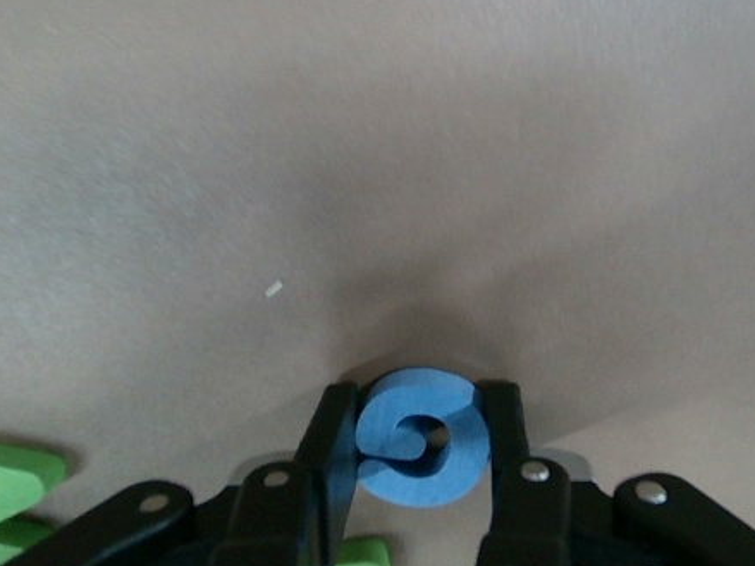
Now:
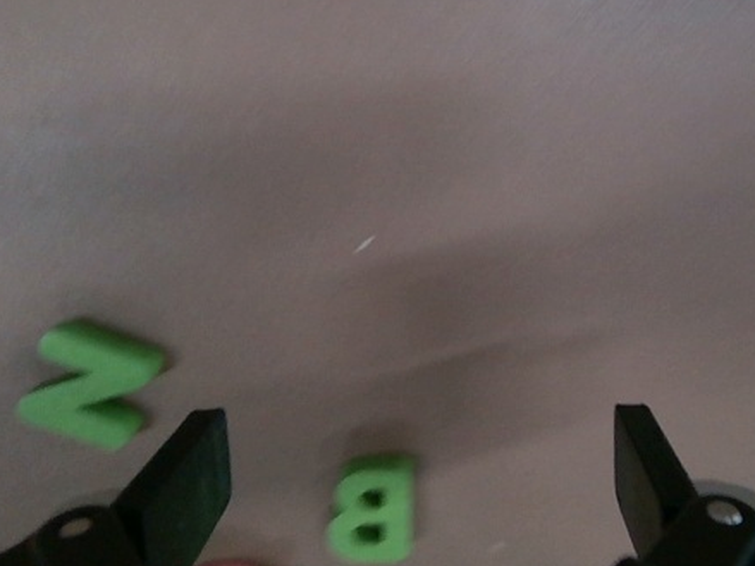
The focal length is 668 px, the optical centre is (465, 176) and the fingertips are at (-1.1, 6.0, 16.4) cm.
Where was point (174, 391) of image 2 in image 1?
[87, 497]
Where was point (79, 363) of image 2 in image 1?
out of view
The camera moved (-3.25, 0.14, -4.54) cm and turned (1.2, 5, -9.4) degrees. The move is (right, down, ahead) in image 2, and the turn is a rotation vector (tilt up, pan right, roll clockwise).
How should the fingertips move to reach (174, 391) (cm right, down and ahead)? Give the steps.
Match in image 1: (87, 497)
Lens distortion: small
With the camera's turn undone = (87, 497) rotated by (-1.2, -5, 9.4) degrees = (-52, 458)
Shift in x = -52 - 174 = -226 px
Pixels from centre = -52 - 465 = -517 px
Depth = (focal length · move right - pixels from centre · move ahead) / shift = (668 · (-3.25) - (-517) · (-4.54)) / (-226) = (-2171 - 2347.18) / (-226) = -4518.18 / (-226) = 20.0 cm
Right of the camera = (x - centre x) · depth / focal length = (174 - 465) · 20.0 / 668 = -8.7 cm
Down from the camera = (y - centre y) · depth / focal length = (391 - 176) · 20.0 / 668 = 6.4 cm
From the fingertips = (right, down, depth) - fingertips = (-8.7, 6.4, 20.0) - (-1.1, 6.0, 16.4) = (-7.6, 0.4, 3.6) cm
Between the fingers? no
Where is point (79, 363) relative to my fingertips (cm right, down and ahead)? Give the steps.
Match in image 1: out of view, so can't triangulate
Estimated depth ≈ 18.7 cm
Right of the camera = (x - centre x) · depth / focal length = (79 - 465) · 18.7 / 668 = -10.8 cm
Down from the camera = (y - centre y) · depth / focal length = (363 - 176) · 18.7 / 668 = 5.2 cm
From the fingertips = (right, down, depth) - fingertips = (-10.8, 5.2, 18.7) - (-1.1, 6.0, 16.4) = (-9.7, -0.8, 2.3) cm
Between the fingers? no
